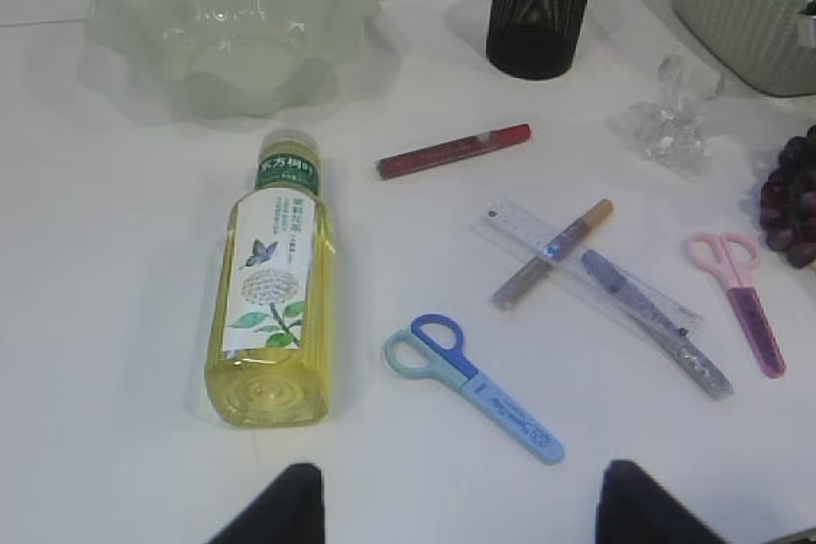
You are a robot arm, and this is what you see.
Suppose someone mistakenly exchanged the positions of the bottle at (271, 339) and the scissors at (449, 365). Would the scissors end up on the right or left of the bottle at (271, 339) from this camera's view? left
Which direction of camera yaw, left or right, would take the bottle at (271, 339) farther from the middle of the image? right
